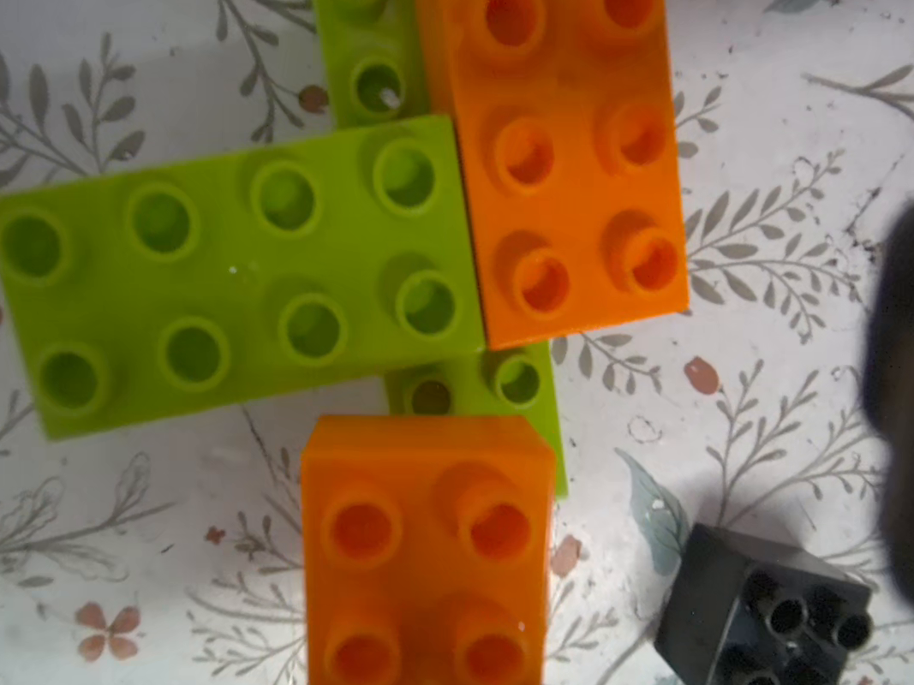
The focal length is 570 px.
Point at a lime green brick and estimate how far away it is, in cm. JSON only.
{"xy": [244, 276], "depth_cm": 7.3}
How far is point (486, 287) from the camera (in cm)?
7.5
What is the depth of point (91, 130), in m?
0.10
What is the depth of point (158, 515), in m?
0.12
